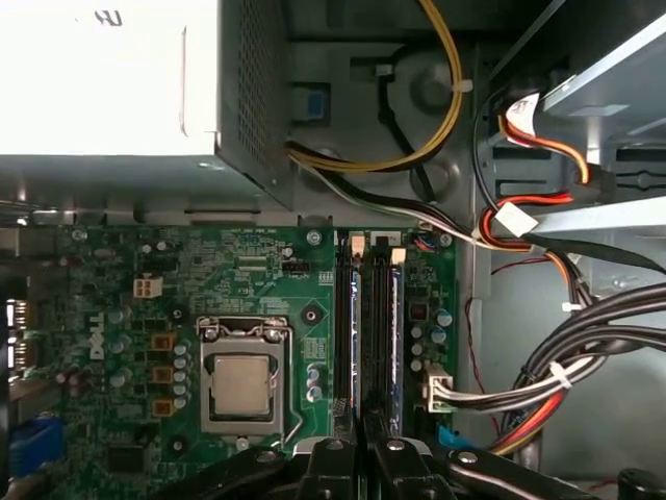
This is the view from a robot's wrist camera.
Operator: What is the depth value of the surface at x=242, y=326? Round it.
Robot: The depth is 0.23m.
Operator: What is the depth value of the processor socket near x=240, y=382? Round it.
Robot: The depth is 0.23m.
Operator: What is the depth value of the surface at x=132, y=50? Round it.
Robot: The depth is 0.09m.
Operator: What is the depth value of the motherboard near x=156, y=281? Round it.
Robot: The depth is 0.23m.
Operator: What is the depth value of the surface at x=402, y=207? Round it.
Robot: The depth is 0.23m.
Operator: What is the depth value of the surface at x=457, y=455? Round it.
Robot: The depth is 0.10m.
